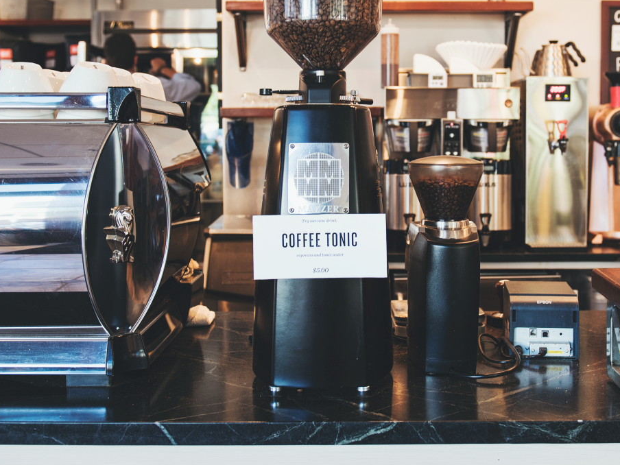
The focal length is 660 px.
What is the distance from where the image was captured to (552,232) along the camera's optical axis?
252cm

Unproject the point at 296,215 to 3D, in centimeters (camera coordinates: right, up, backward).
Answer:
(-2, 3, -101)

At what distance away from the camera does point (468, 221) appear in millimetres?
1050

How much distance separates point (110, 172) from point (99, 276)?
16 centimetres

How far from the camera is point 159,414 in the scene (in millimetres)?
992

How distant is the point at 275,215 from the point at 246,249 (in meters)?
1.45

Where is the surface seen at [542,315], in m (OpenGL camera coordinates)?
(0.40, -0.14, -1.13)

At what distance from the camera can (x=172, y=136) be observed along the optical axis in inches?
49.6

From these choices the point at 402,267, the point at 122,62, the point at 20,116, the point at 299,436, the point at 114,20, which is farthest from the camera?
the point at 114,20

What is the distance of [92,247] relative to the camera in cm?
105

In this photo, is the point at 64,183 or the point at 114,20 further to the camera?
the point at 114,20

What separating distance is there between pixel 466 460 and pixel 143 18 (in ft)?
16.2

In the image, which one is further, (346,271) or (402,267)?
(402,267)

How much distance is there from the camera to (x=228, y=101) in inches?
116

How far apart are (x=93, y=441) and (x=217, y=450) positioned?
6.6 inches

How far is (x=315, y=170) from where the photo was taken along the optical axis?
100 cm

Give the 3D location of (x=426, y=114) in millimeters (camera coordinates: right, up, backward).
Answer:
(444, 448, -2465)

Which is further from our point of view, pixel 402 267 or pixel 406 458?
pixel 402 267

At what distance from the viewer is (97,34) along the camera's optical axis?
17.5 feet

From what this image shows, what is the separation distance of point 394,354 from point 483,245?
56.8 inches

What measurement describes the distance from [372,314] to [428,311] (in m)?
0.11

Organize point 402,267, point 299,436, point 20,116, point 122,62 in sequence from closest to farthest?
1. point 299,436
2. point 20,116
3. point 402,267
4. point 122,62

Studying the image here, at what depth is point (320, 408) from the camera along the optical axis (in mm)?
994
